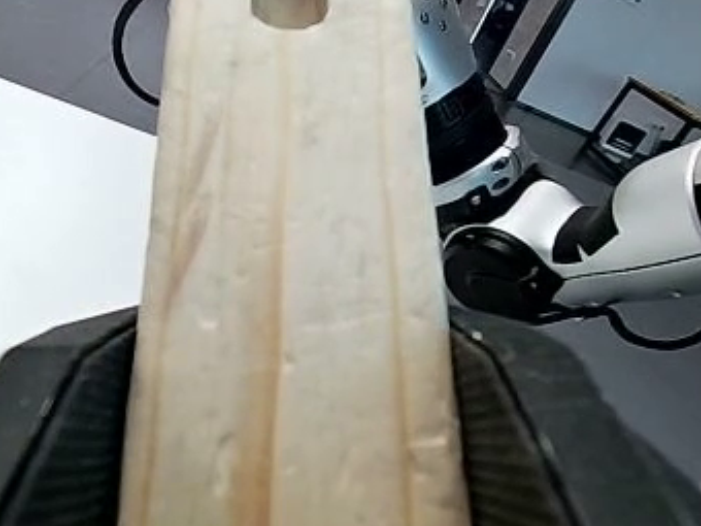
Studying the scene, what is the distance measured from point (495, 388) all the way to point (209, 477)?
0.105 feet

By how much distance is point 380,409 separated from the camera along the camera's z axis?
7.2 cm

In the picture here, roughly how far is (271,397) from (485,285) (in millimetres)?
323

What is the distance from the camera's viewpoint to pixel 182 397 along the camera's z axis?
0.228 ft

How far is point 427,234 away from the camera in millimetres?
83

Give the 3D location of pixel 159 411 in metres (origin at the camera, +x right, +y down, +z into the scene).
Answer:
(-0.022, 0.017, 0.069)

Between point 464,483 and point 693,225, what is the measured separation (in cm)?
31.1

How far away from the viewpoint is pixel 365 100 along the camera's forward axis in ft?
0.296

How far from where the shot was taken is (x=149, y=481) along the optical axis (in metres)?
0.066

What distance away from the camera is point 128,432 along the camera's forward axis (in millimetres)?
68

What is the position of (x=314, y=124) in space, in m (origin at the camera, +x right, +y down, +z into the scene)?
(-0.005, -0.019, 0.088)

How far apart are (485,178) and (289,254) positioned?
297 mm

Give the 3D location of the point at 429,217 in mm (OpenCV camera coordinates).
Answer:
(10, -6, 84)

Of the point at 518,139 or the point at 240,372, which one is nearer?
the point at 240,372

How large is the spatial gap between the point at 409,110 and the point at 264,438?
0.050 meters

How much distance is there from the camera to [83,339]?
69 millimetres

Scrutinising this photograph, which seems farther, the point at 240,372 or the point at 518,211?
the point at 518,211

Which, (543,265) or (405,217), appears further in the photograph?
(543,265)

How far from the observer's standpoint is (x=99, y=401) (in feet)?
0.213

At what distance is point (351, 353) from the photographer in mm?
75

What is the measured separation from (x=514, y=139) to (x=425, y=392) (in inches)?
12.28
